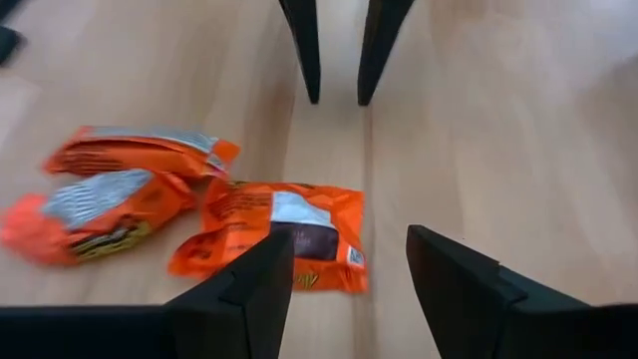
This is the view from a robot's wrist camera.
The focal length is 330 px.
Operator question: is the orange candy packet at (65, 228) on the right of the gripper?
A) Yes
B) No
B
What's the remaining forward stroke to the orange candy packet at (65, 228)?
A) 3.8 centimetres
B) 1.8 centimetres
B
